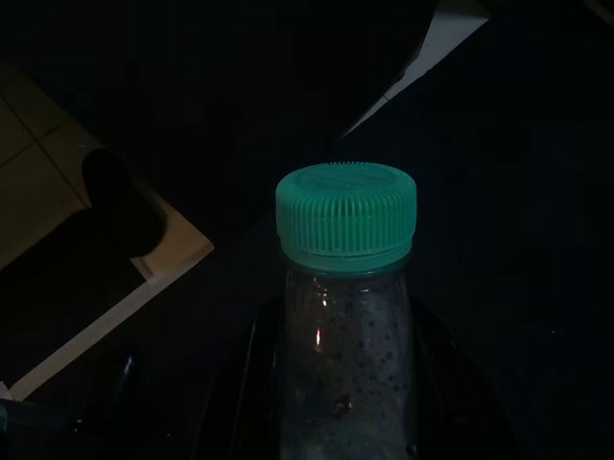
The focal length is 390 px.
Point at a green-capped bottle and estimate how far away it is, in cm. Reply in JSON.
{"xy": [345, 287], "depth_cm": 7.2}
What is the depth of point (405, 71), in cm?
73.6
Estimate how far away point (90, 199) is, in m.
0.697
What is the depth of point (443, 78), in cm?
73.9
